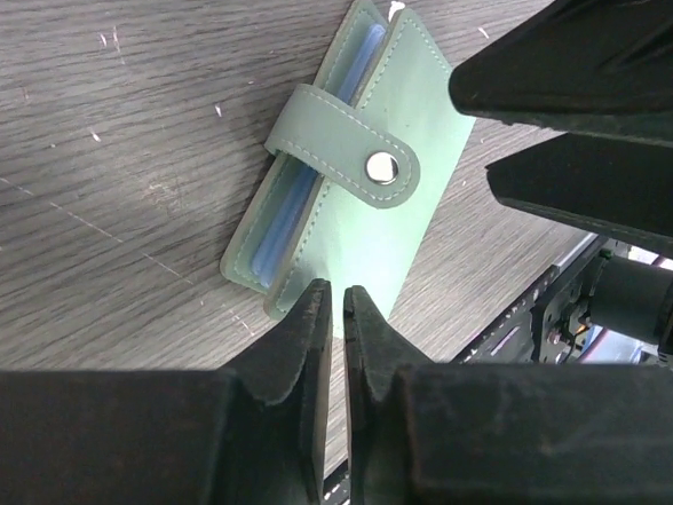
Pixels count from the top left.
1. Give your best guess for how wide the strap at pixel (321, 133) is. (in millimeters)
20mm
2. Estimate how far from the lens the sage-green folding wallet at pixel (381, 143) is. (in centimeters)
14.2cm
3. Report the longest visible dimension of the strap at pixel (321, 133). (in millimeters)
45mm
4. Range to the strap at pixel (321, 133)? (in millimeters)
142mm
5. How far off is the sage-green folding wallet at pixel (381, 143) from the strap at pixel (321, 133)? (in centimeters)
1.8cm
